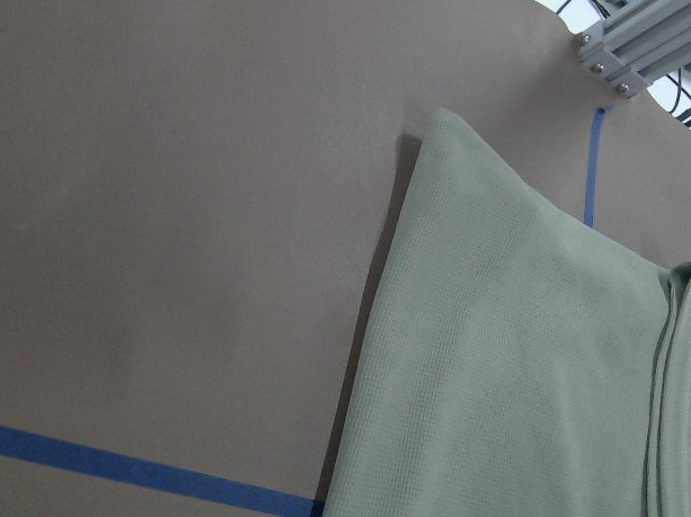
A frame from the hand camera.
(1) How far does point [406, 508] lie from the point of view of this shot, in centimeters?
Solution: Point [406, 508] sits about 26.5 cm away.
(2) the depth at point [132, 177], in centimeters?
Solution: Point [132, 177] sits about 24.2 cm away.
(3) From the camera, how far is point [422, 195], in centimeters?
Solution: Estimated at 32.2 cm.
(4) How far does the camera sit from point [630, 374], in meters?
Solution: It's roughly 0.377 m from the lens.
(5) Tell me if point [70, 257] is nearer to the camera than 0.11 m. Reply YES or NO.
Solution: NO
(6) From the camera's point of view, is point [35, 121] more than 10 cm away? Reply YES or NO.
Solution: YES
